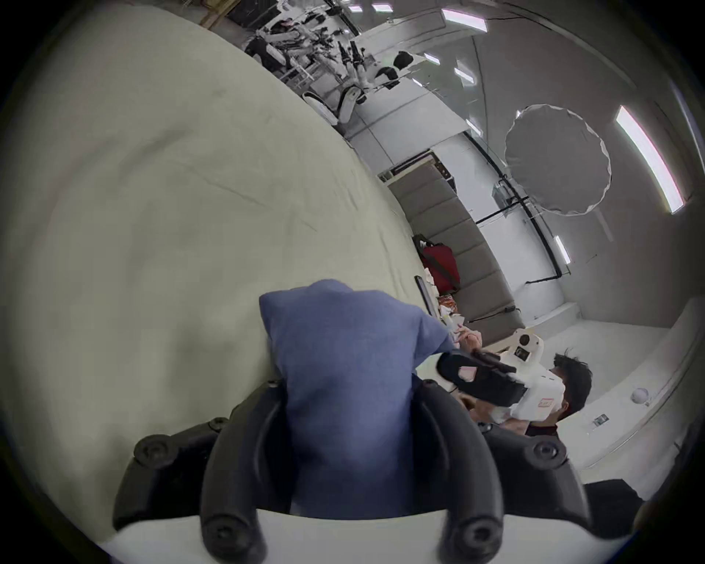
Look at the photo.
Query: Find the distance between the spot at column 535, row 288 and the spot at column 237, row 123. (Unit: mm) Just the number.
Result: 7808
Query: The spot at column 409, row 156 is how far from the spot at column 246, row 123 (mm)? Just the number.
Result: 2803
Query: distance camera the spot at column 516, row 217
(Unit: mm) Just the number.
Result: 5323
